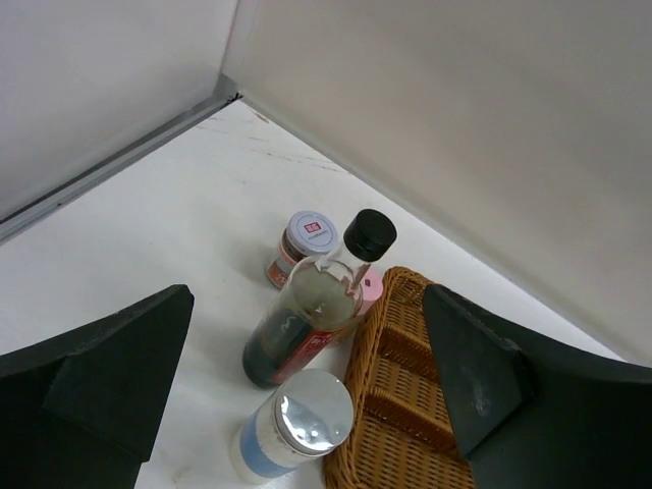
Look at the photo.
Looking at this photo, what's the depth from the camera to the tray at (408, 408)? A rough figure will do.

Close to 412 millimeters.

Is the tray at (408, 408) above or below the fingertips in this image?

In the image, the tray at (408, 408) is below the fingertips.

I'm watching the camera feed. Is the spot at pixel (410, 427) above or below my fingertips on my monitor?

The spot at pixel (410, 427) appears below the fingertips in the picture.

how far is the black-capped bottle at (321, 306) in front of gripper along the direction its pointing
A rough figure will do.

I'd say 81 millimeters.

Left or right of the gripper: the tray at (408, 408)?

Right for the tray at (408, 408).

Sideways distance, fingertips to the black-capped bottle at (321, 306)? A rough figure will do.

That's 7 millimeters to the right.

